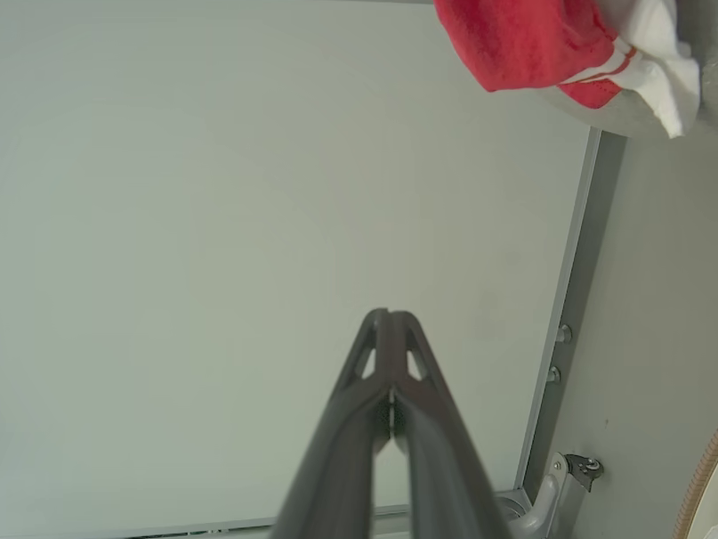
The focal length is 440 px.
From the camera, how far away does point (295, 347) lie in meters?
0.813

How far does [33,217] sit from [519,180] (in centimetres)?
76.6

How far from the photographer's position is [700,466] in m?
0.397

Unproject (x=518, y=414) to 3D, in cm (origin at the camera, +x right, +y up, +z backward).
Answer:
(35.4, -32.1, -92.6)

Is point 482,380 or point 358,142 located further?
point 482,380

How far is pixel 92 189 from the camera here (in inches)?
26.81

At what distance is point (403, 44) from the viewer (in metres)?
0.646

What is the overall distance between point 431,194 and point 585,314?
40.5 cm

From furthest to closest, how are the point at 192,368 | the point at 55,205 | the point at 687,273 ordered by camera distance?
1. the point at 192,368
2. the point at 55,205
3. the point at 687,273

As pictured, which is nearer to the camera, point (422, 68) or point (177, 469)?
point (422, 68)

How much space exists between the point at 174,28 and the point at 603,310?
817 mm

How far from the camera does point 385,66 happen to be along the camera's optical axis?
655 mm

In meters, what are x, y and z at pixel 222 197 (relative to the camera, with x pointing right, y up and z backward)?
(-0.211, 0.110, -0.702)

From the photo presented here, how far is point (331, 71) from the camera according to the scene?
2.139 feet

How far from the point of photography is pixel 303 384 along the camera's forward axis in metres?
0.846

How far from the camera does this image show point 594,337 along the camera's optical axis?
2.647ft

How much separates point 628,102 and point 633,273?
547mm

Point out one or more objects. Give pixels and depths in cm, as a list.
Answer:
- small caster [584,469]: 80.5 cm
- wall panel [163,235]: 71.6 cm
